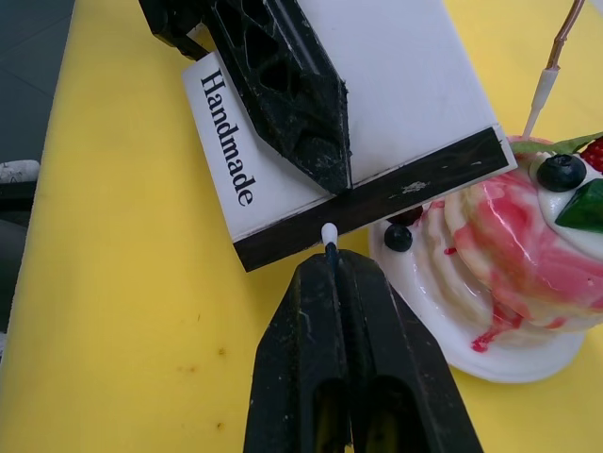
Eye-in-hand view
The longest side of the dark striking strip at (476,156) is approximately 8.4 cm.
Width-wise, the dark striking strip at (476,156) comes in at 1.1 cm.
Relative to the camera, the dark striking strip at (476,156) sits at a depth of 9.4 cm.
